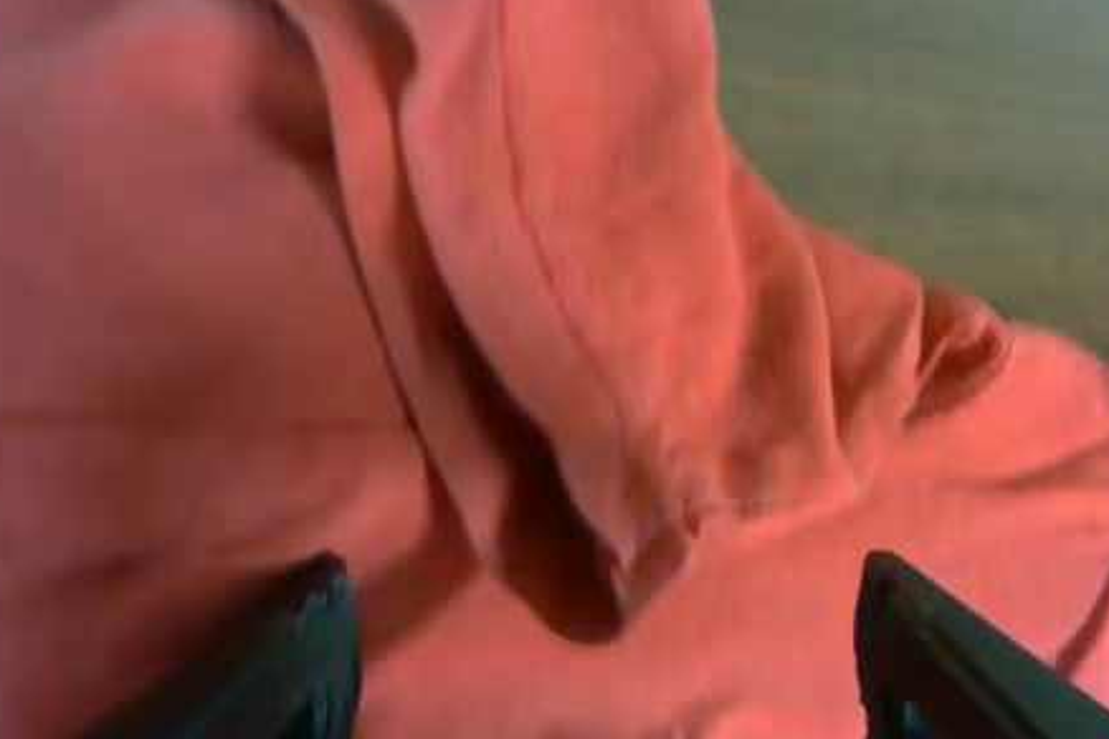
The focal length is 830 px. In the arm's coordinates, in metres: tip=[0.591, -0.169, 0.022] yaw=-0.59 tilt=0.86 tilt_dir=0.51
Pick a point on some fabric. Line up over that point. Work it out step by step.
Fabric: at (398, 307)
Where the gripper would land: (509, 586)
Error right in the image ≈ -0.021 m
Error up in the image ≈ 0.039 m
Image right, in the arm's axes = (cos(yaw), sin(yaw)) = (cos(-0.59), sin(-0.59)) = (0.831, -0.556)
Image up, in the arm's axes = (-sin(yaw), cos(yaw)) = (0.556, 0.831)
Move = error right × image right + error up × image up = -0.021 × (0.831, -0.556) + 0.039 × (0.556, 0.831) = (0.004, 0.044) m
Goal = tip + move = (0.591, -0.169) + (0.004, 0.044) = (0.595, -0.125) m
Length of the move = √(0.004² + 0.044²) = 0.044 m
Lined up before moving (within 0.02 m)? 0.044 ≥ 0.02, so no
